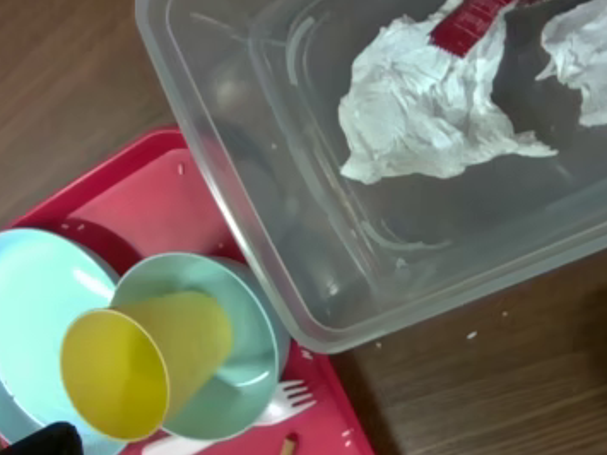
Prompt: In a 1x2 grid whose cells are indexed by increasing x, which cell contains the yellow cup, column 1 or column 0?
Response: Column 0

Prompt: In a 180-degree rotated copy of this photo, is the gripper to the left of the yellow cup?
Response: Yes

